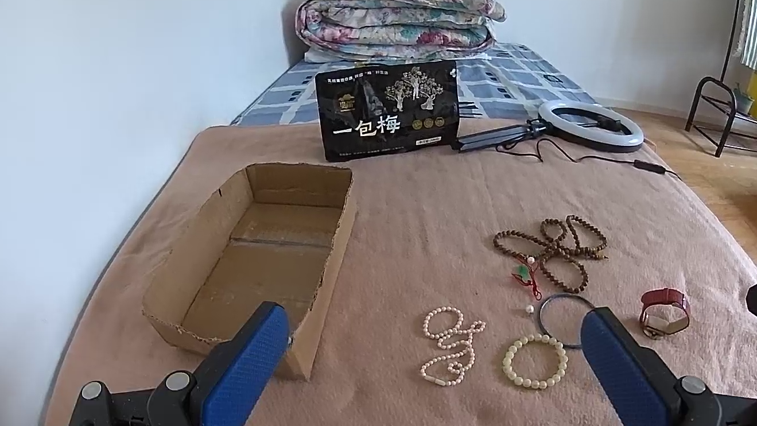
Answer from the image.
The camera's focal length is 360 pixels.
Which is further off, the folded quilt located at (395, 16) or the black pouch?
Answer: folded quilt
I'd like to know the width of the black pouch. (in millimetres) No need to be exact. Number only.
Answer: 149
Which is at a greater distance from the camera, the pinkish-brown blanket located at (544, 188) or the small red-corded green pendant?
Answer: pinkish-brown blanket
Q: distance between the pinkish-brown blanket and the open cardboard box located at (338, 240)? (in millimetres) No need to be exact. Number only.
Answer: 329
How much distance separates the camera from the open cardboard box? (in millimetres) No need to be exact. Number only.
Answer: 342
